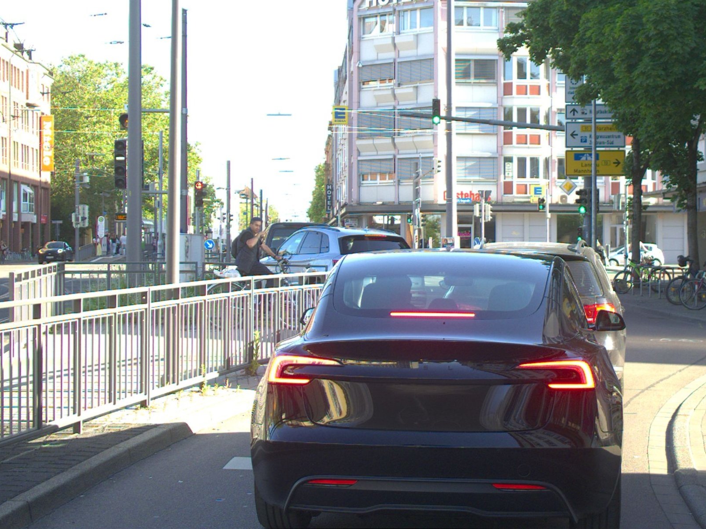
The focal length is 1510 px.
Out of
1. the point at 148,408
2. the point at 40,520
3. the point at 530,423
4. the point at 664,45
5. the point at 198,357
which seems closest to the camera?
the point at 530,423

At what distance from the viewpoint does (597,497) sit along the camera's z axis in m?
6.84

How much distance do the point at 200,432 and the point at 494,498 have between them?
4.76 metres

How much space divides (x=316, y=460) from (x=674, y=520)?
2.52 m

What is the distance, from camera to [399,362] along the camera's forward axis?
6.92 meters

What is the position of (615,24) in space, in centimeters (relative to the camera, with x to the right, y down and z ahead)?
(524, -477, 3008)

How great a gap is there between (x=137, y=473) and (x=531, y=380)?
11.7ft

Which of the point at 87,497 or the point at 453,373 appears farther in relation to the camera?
the point at 87,497

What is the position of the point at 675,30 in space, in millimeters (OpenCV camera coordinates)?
(5819, -4201, 27200)

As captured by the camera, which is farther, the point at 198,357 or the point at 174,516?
the point at 198,357

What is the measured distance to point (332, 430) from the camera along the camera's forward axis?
6.80 metres

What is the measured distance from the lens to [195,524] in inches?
315

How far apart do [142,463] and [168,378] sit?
211 cm

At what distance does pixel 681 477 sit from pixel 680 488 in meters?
0.47

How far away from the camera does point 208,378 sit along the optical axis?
1299 cm

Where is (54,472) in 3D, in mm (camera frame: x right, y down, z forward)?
(-1756, 1217, 8942)

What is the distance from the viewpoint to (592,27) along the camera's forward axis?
37.0m

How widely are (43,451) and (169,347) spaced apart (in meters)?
2.44

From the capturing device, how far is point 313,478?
6.93 m

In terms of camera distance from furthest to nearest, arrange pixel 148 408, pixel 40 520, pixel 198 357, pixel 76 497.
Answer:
pixel 198 357 → pixel 148 408 → pixel 76 497 → pixel 40 520

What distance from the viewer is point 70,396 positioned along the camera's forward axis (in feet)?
32.8

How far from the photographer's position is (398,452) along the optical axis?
684 cm
